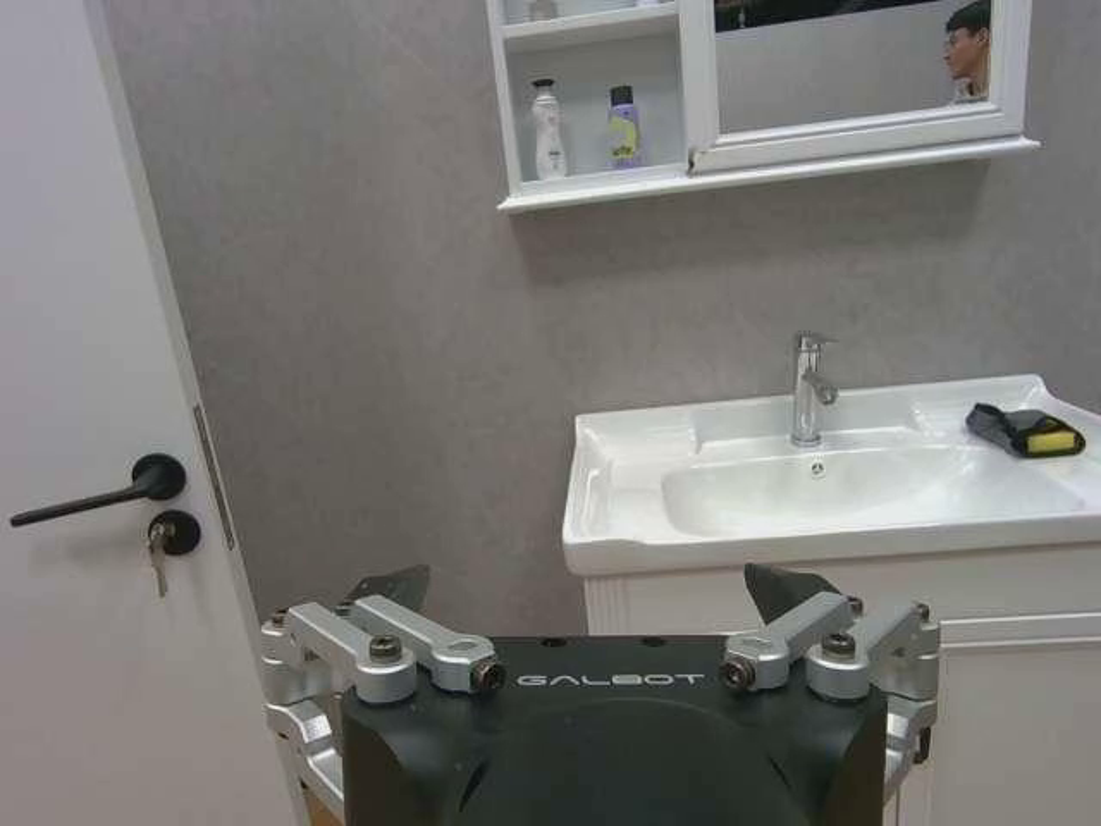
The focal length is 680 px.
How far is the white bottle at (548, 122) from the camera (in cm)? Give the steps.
Actual span: about 14.8 cm
Edges: (545, 79), (552, 179)
Span in pixels = sqrt((552 - 545)^2 + (179 - 79)^2) = 100 px
Depth = focal length * actual span / span in pixels = 680 * 14.8 / 100 = 100.6 cm
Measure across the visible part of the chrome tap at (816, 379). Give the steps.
Actual span: about 19.3 cm
Edges: (814, 447), (818, 335)
Span in pixels = sqrt((818 - 814)^2 + (447 - 335)^2) = 112 px
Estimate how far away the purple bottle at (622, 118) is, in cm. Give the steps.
Actual span: about 11.9 cm
Edges: (620, 86), (627, 167)
Span in pixels = sqrt((627 - 620)^2 + (167 - 86)^2) = 81 px
Depth = focal length * actual span / span in pixels = 680 * 11.9 / 81 = 99.9 cm
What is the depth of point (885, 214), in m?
1.109
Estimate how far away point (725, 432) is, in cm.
119.7
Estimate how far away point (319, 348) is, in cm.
124.2
